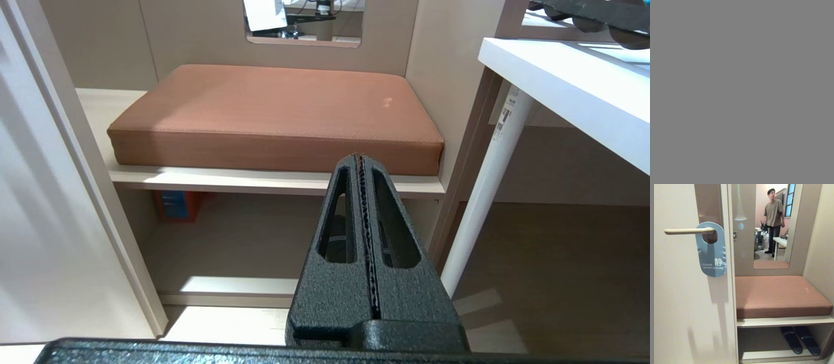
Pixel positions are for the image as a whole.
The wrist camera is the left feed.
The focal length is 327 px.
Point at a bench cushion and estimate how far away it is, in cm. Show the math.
Location: (277, 114)
Endpoints: (122, 113), (433, 125)
Size in the image = √((433 − 122)² + (125 − 113)²) = 311 px
True size ≈ 67.5 cm
Depth = focal length × true size / size in the image = 327 × 67.5 / 311 = 71.0 cm
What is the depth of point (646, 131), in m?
0.246
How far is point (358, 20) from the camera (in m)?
0.953
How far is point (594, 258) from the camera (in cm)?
111.3
